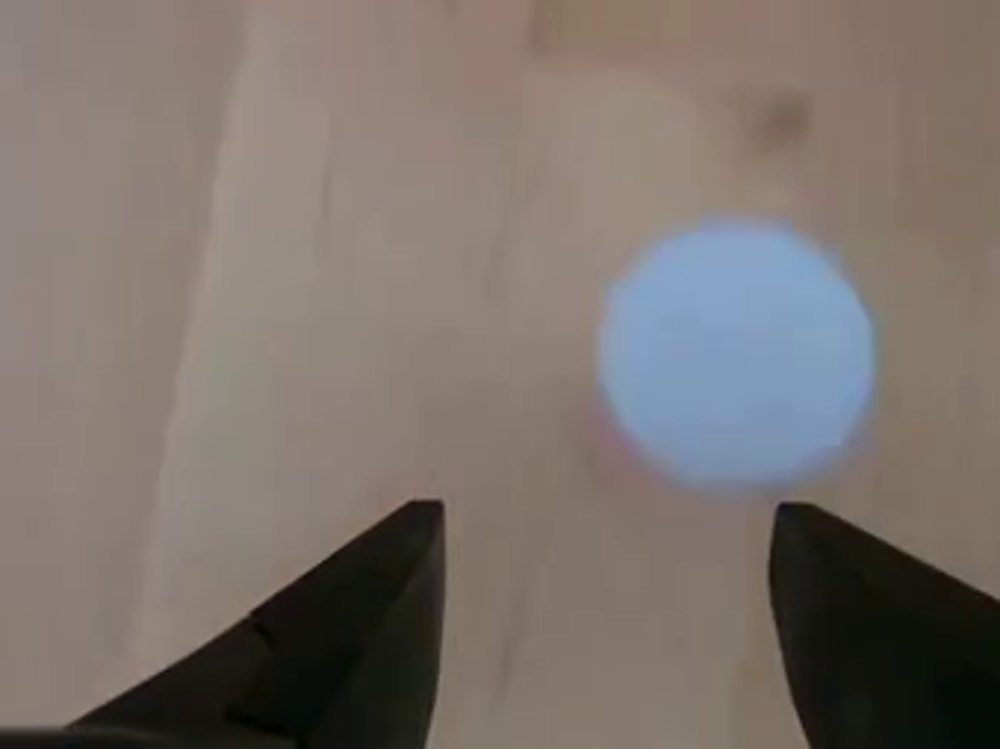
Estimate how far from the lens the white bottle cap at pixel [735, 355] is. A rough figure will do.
about 0.15 metres
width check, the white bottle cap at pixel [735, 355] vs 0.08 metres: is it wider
no
